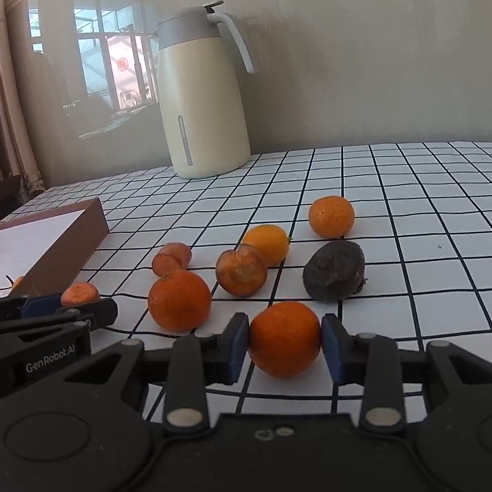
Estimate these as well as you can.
Operator: To bring the camera into contact with one of the jug or the dark fruit @ [335, 270], which needs less travel?
a. the dark fruit
b. the jug
Robot: a
Operator: By the rule that equal-sized things look smaller with distance, which of two equal-sized objects at these positions would seem largest, the jug or the orange fruit @ [284, 335]?
a. the jug
b. the orange fruit
Robot: b
Operator: Which way would a fan aimed from the jug at the orange fruit @ [284, 335] push the air, right or left as seen by the camera?
a. left
b. right
Robot: b
Operator: If motion from the dark fruit @ [335, 270]'s position to the jug's position continued one more equal step, would it end up to the left or right of the jug?
a. right
b. left
Robot: b
Operator: If this photo were mirrored left to right, would the dark fruit @ [335, 270] end up on the left half?
a. no
b. yes
Robot: b
